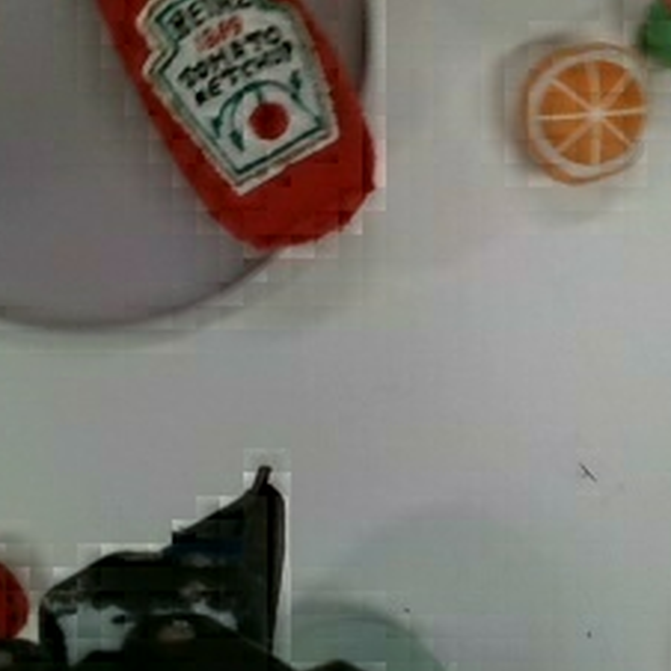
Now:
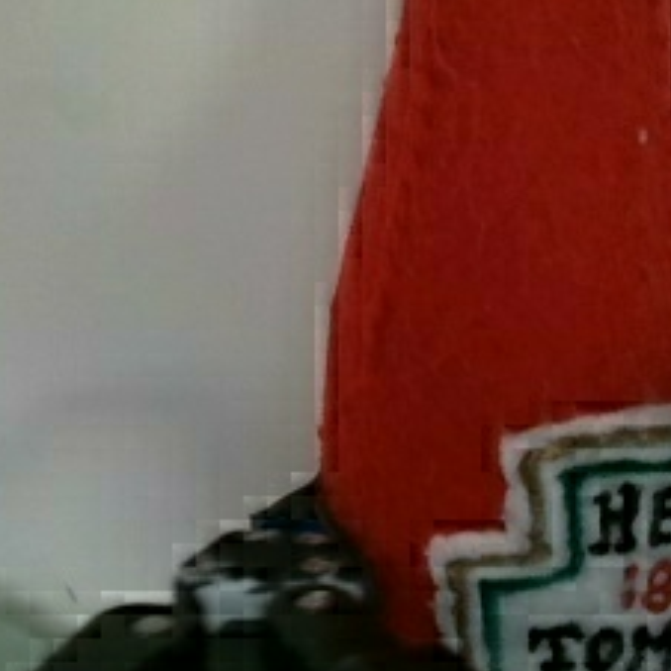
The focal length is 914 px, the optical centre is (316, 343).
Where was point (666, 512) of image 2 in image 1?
moved
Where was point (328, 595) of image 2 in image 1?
on the gripper
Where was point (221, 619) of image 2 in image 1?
on the gripper
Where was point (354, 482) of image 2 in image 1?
moved
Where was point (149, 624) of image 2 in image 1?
on the gripper
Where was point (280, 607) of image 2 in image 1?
on the gripper
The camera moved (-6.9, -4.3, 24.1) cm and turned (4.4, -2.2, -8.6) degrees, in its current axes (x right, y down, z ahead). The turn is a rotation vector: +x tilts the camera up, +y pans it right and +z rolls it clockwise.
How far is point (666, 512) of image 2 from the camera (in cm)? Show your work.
Same point in image 1: it moved, so can't triangulate
Estimated depth ≈ 12.9 cm
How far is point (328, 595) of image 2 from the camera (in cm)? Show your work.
Same point in image 1: it moves with the camera, so can't triangulate
Estimated depth ≈ 10.9 cm
